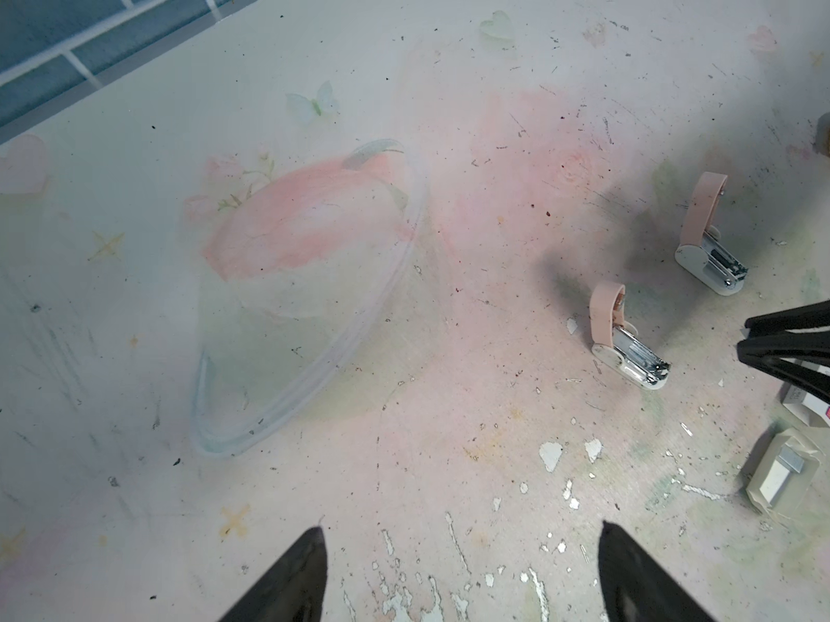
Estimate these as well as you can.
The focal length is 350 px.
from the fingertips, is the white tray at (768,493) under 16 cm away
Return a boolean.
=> False
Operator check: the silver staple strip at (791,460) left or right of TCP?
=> right
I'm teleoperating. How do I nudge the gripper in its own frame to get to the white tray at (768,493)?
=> Right by 25.5 cm, down by 14.5 cm, forward by 13.8 cm
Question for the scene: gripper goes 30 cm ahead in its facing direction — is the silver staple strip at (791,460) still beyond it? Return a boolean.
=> False
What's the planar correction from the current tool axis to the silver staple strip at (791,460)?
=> Right by 27.8 cm, down by 12.6 cm
